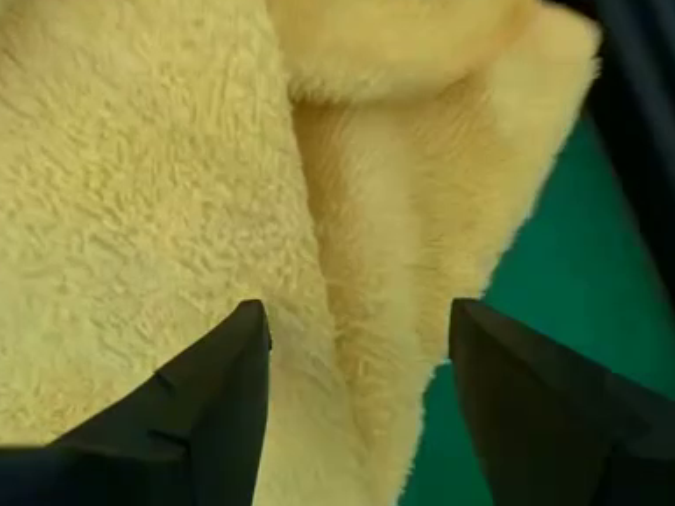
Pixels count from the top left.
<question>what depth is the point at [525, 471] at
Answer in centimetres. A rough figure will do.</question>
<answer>8 centimetres</answer>
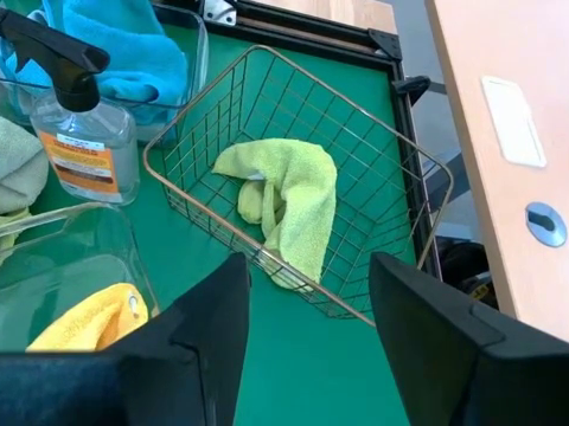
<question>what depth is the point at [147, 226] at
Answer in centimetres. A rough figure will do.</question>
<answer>45 centimetres</answer>
